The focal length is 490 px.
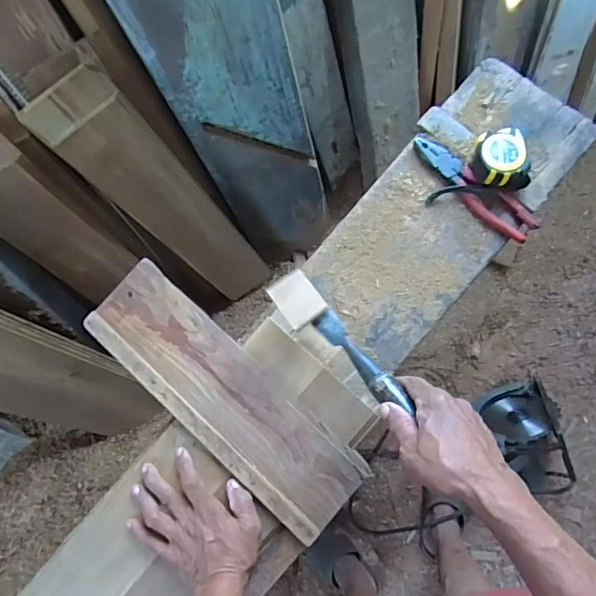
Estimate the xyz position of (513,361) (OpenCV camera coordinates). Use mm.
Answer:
(525, 155, 1186)

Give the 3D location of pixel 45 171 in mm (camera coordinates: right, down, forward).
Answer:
(-361, -181, 693)

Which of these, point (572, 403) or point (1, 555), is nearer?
point (1, 555)

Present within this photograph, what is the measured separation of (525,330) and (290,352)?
80.0 centimetres

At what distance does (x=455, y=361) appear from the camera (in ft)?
3.887

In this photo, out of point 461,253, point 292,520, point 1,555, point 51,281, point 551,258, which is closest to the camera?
point 292,520

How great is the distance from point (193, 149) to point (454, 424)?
0.611 metres

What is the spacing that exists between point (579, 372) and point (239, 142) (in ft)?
3.096

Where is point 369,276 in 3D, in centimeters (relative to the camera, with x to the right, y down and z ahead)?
(9.5, -2.9, 64.9)

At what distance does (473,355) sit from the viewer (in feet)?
3.860

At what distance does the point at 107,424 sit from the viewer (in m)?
1.140

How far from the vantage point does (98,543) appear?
611mm

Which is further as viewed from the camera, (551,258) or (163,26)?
(551,258)

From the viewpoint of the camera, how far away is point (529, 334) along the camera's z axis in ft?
3.864

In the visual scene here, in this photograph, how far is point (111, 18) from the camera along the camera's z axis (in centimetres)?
59.7

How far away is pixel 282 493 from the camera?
0.583 meters

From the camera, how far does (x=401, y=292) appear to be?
2.108 feet

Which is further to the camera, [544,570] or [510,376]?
[510,376]

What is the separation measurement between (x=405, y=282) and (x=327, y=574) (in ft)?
2.890

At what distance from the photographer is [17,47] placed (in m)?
0.581

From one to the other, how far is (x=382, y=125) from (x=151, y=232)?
478 millimetres

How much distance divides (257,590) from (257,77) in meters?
0.685

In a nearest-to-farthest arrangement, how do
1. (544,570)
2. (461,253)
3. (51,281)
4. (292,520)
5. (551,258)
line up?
1. (544,570)
2. (292,520)
3. (461,253)
4. (51,281)
5. (551,258)
